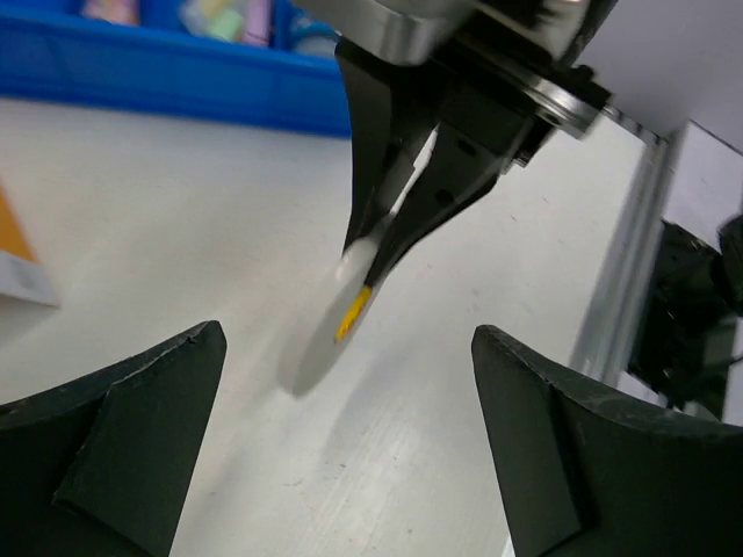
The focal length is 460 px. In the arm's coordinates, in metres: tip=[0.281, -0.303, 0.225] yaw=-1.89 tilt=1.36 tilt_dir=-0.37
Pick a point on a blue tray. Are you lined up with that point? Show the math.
Blue tray: at (65, 57)
Spot straight below the gripper: (284, 430)
Offset right in the image ≈ -0.191 m
Offset up in the image ≈ 0.246 m
Image right, in the arm's axes = (cos(yaw), sin(yaw)) = (cos(-1.89), sin(-1.89)) = (-0.314, -0.949)
Image up, in the arm's axes = (-sin(yaw), cos(yaw)) = (0.949, -0.314)
Move = offset right × image right + offset up × image up = -0.191 × (-0.314, -0.949) + 0.246 × (0.949, -0.314) = (0.293, 0.104) m
Target = tip + move = (0.281, -0.303) + (0.293, 0.104) = (0.574, -0.199) m
Length of the move = √(0.293² + 0.104²) = 0.311 m
Lined up (within 0.02 m)? 0.311 ≥ 0.02, so no
